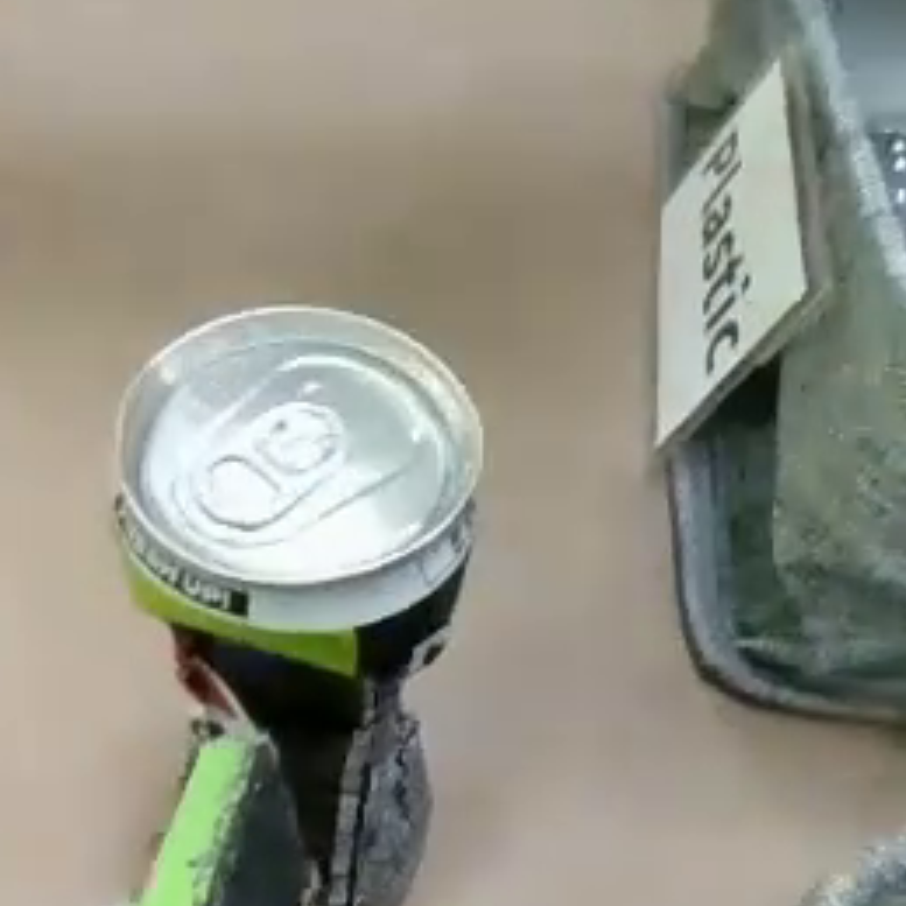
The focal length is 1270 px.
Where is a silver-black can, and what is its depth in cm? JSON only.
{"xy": [302, 453], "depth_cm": 18.0}
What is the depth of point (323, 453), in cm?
18.1
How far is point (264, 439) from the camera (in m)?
0.180
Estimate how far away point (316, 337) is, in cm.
19.4
